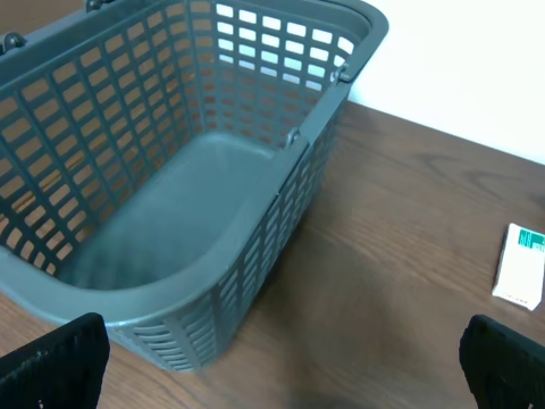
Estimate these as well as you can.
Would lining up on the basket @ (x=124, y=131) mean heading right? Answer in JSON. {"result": false}
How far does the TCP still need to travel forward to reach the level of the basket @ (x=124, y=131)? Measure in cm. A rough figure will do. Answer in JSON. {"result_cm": 40}
